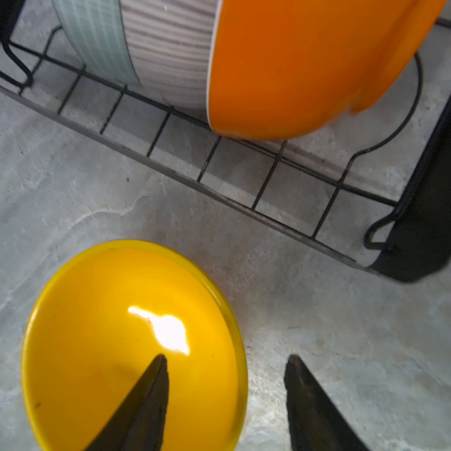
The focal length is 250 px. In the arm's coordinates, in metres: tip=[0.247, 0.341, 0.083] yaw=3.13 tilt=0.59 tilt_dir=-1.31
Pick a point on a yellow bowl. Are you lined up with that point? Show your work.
Yellow bowl: at (129, 304)
Spot straight below the gripper: (239, 348)
Error right in the image ~ -0.068 m
Error up in the image ~ 0.012 m
Image right, in the arm's axes = (cos(yaw), sin(yaw)) = (cos(3.13), sin(3.13)) = (-1.000, 0.012)
Image up, in the arm's axes = (-sin(yaw), cos(yaw)) = (-0.012, -1.000)
Move = error right * image right + error up * image up = -0.068 * (-1.000, 0.012) + 0.012 * (-0.012, -1.000) = (0.068, -0.013) m
Target = tip + move = (0.247, 0.341) + (0.068, -0.013) = (0.315, 0.328) m
Distance to move = sqrt(0.068**2 + (-0.013)**2) = 0.069 m
Lined up (within 0.02 m)? 0.069 >= 0.02, so no
